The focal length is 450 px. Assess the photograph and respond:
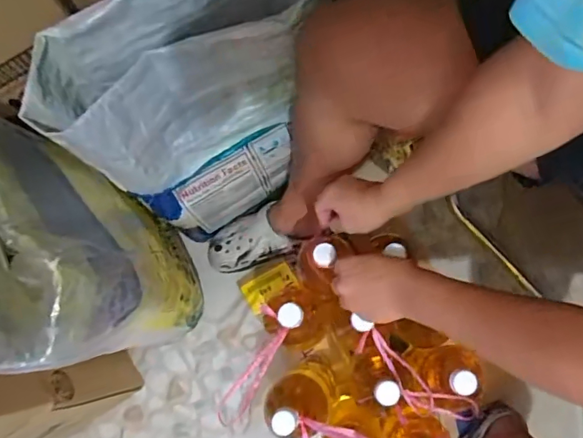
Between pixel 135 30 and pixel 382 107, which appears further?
pixel 135 30

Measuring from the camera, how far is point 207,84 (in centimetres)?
60.8

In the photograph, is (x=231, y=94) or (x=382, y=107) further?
(x=231, y=94)

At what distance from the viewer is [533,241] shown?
34.67 inches

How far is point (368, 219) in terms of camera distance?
536 mm

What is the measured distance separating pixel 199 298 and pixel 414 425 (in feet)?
1.520

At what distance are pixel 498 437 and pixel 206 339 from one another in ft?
1.833

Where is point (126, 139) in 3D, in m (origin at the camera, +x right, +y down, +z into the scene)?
(-0.195, -0.096, 0.578)

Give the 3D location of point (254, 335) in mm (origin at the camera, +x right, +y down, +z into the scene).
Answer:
(-68, 227, 887)

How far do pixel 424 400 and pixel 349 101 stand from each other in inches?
14.86

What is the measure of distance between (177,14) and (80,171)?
0.833 ft

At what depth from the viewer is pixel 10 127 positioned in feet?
2.060

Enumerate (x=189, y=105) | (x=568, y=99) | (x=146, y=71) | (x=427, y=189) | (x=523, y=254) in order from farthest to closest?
1. (x=523, y=254)
2. (x=189, y=105)
3. (x=146, y=71)
4. (x=427, y=189)
5. (x=568, y=99)

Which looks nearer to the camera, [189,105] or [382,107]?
[382,107]

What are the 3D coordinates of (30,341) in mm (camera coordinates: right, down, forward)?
(-254, 122, 482)

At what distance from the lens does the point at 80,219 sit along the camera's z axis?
0.562 m

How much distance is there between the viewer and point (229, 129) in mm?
665

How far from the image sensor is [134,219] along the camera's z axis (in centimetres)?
70.1

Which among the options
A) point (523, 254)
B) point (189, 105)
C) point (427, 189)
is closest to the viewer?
point (427, 189)

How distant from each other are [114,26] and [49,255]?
0.295 meters

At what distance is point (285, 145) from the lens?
2.455 feet

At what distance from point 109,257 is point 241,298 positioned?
413 mm

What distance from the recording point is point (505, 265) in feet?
2.899
